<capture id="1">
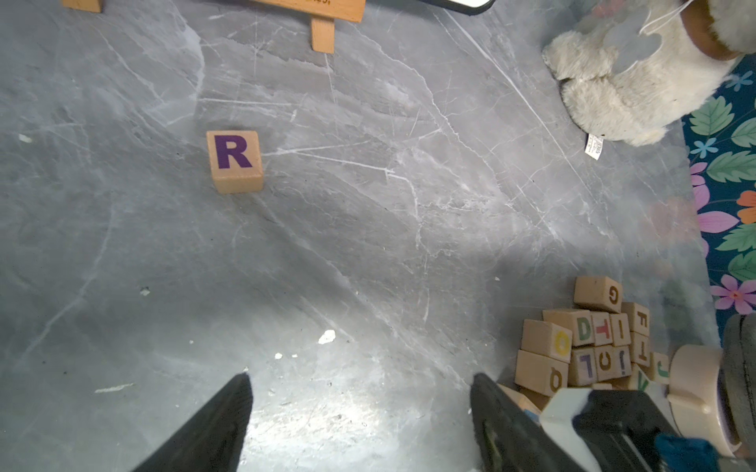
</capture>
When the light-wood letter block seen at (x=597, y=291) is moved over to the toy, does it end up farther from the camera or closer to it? closer
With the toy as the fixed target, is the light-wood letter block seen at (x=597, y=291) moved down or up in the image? up
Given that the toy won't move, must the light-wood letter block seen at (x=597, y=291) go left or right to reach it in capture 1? left
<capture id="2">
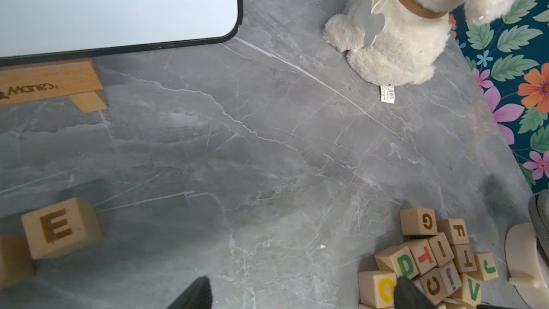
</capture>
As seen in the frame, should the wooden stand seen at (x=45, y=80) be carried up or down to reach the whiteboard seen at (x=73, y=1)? up
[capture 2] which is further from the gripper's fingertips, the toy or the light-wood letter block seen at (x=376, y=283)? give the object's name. the toy
